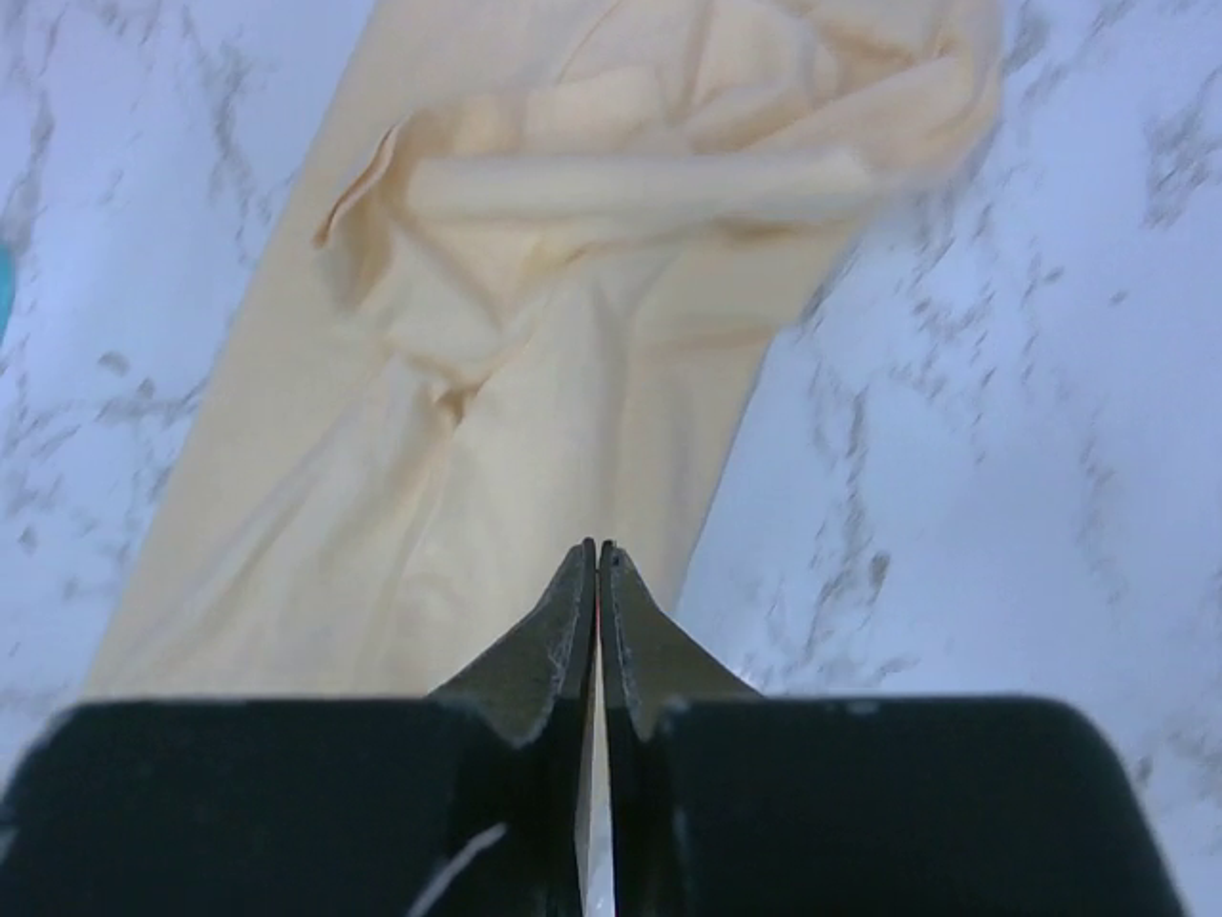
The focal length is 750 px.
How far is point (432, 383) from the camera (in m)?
0.31
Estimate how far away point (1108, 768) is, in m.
0.03
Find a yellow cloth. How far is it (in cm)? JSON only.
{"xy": [613, 190], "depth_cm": 28.1}
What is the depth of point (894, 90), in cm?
30.9
